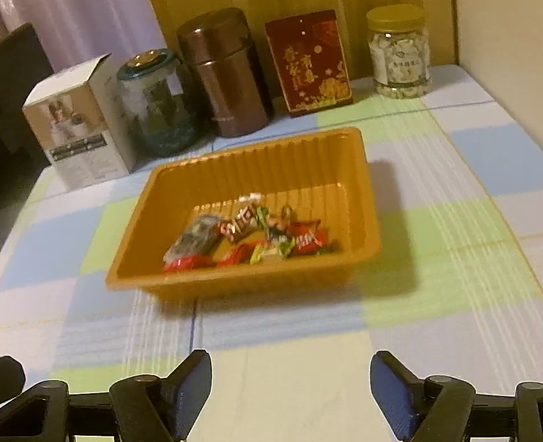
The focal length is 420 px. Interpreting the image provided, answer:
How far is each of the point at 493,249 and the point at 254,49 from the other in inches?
17.74

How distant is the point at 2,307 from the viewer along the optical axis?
51.8 centimetres

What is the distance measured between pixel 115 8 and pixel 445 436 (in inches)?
65.41

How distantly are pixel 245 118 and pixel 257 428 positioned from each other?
478 mm

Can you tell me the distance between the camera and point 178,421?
0.09 metres

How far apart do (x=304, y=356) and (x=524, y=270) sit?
231mm

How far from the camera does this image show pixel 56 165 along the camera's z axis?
661mm

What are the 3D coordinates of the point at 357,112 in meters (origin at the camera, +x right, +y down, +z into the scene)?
(0.133, -0.171, 0.642)

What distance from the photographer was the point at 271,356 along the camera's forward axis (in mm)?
371

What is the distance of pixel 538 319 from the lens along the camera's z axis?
0.32 m

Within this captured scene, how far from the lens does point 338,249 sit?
445 millimetres

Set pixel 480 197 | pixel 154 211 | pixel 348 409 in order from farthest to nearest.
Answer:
pixel 154 211 → pixel 480 197 → pixel 348 409

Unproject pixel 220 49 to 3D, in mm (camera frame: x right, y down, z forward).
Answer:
(-77, -254, 590)

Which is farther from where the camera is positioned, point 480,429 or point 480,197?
point 480,197

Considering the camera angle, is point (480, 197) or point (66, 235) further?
point (66, 235)

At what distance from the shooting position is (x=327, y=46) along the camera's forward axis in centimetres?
59.7

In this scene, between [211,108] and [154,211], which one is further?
[211,108]

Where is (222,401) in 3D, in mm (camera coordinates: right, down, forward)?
(-44, 157, 348)

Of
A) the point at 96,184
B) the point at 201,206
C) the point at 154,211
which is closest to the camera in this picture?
the point at 154,211

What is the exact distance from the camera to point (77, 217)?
0.63 m

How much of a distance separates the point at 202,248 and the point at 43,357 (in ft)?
0.77

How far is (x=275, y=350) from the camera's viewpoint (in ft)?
1.23

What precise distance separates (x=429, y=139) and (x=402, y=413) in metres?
0.52
